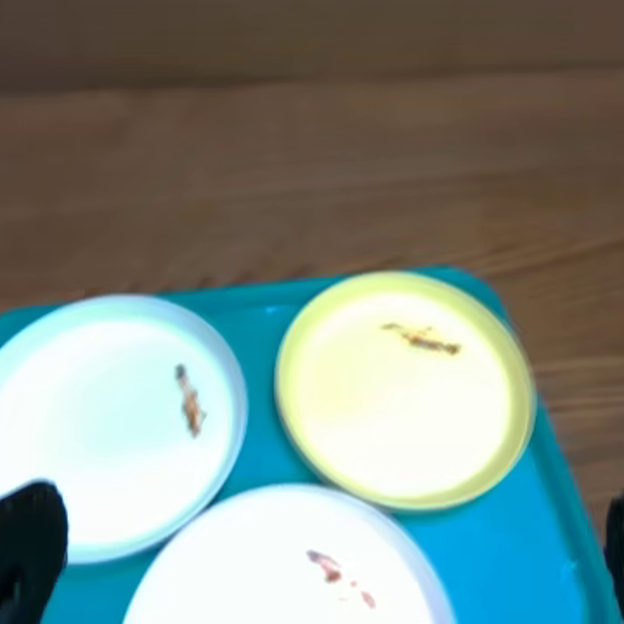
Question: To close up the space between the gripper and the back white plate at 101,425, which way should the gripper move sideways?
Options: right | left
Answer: left

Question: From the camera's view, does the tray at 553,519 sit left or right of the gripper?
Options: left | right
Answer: right

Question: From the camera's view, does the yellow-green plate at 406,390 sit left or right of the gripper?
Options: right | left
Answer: right

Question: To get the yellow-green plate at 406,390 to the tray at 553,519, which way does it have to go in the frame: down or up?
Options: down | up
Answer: down

